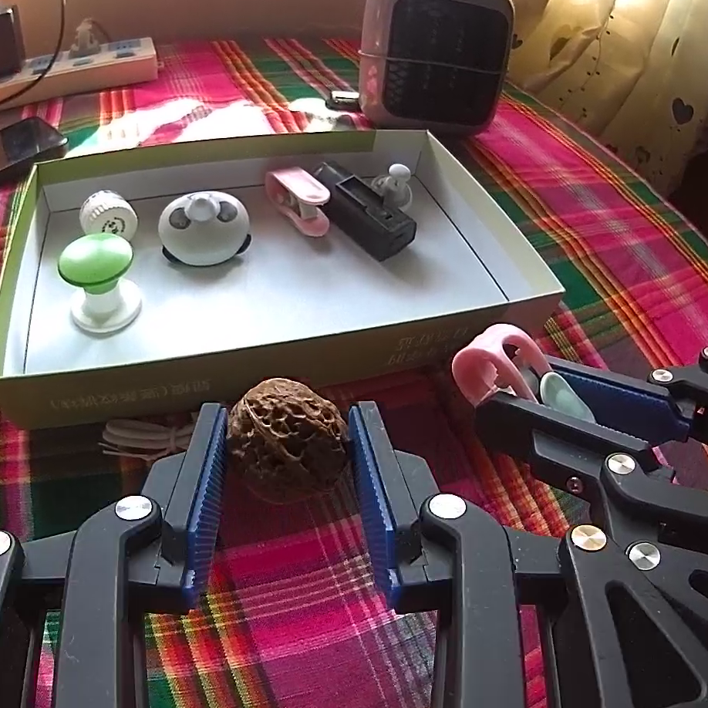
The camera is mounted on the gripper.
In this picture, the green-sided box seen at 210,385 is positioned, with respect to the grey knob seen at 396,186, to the left.
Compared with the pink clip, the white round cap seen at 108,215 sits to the left in the photo.
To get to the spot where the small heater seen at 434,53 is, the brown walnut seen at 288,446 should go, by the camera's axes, 10.8 cm right, 21.2 cm up and 20.1 cm forward.
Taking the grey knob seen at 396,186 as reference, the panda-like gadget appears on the left side in the photo.
